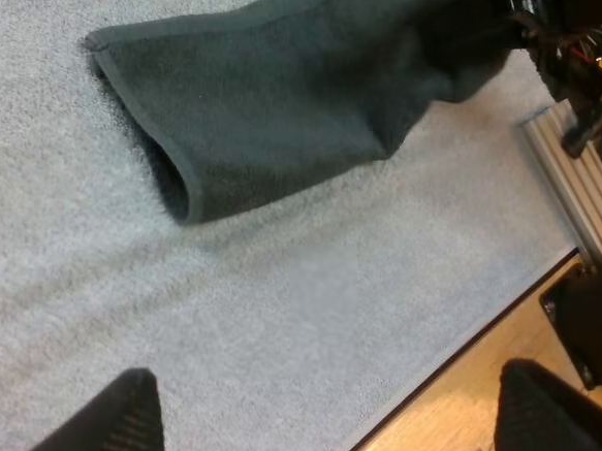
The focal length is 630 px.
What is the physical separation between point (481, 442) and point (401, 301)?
0.382ft

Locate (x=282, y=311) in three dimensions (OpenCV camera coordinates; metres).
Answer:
(-0.012, 0.055, 0.399)

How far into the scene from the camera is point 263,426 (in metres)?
0.37

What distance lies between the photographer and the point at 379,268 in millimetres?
452

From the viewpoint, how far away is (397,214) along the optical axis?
0.48 metres

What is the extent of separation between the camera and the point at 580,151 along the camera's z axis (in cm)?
60.7

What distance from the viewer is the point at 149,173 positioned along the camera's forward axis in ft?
1.24

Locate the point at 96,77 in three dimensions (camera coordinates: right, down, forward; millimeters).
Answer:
(-121, -87, 378)

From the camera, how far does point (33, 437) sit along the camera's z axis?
304 millimetres

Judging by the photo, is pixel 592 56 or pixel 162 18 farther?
pixel 592 56

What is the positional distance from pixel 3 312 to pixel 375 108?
29.0 centimetres

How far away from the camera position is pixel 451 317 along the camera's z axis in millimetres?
477

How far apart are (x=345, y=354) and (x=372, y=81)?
20.2 cm

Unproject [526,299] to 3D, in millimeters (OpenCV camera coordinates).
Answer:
(189, 62, 528)

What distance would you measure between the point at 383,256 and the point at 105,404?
1.268 ft

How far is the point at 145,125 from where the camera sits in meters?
0.38

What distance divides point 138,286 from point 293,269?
104 mm

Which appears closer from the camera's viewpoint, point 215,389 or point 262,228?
point 215,389

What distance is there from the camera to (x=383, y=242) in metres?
0.46

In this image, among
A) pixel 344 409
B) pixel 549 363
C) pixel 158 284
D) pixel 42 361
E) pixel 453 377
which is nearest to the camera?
pixel 42 361

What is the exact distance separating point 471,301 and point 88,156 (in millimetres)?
304

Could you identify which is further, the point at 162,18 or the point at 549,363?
the point at 549,363

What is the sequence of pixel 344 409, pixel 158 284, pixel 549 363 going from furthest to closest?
pixel 549 363 → pixel 344 409 → pixel 158 284
